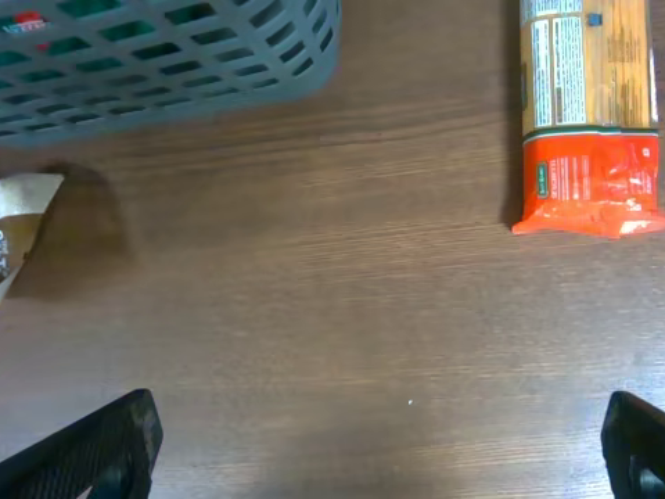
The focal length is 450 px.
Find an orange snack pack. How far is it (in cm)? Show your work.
Position in the image: (588, 57)
Edges: (524, 119), (657, 119)
Span in pixels = 657 - 524 = 133 px
Actual span ≈ 8.6 cm
Distance = focal length × actual span / span in pixels = 450 × 8.6 / 133 = 29.1 cm
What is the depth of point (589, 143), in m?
0.289
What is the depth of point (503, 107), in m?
0.335
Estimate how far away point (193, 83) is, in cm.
28.9
